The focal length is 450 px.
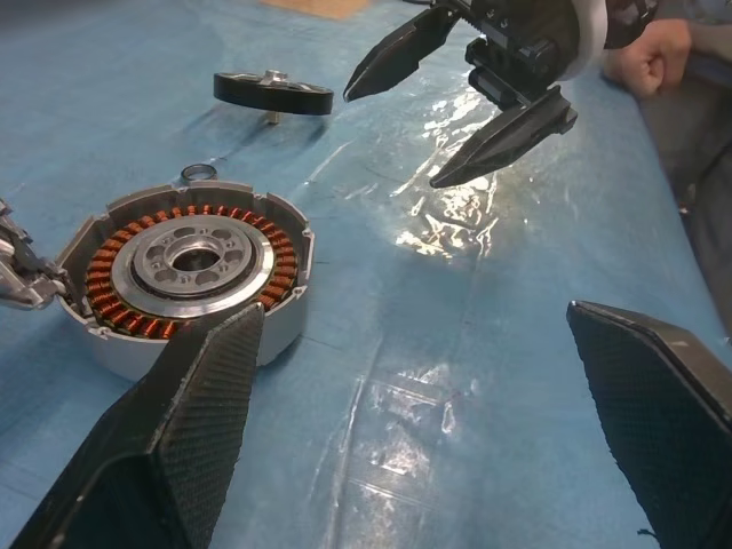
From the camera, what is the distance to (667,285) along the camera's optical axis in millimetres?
245

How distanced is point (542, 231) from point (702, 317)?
0.091m

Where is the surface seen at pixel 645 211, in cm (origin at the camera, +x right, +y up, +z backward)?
(18.6, 4.4, -29.8)

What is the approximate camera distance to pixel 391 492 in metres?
0.150

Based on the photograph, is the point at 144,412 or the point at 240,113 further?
the point at 240,113

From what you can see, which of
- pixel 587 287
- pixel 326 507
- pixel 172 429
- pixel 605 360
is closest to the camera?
pixel 172 429

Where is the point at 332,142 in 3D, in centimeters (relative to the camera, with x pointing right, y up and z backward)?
(-2.4, 9.5, -31.7)

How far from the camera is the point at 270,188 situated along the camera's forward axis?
26.9 centimetres

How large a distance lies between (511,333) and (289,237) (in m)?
0.109

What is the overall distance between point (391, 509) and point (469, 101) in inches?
13.84

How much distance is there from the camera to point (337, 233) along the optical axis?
245 millimetres

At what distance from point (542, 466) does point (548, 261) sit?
0.398ft

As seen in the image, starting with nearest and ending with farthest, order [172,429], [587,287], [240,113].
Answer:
[172,429], [587,287], [240,113]

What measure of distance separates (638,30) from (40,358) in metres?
0.318

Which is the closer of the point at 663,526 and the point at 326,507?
the point at 663,526

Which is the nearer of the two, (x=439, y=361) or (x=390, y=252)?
(x=439, y=361)

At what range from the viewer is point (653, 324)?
77 mm

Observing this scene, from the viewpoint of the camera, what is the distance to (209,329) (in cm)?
8.0

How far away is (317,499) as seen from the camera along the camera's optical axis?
145 mm

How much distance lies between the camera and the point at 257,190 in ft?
0.870

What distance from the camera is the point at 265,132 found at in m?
0.317

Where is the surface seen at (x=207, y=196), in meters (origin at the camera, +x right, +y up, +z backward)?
(-0.070, 0.036, -0.200)

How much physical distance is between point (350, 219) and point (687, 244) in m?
0.209
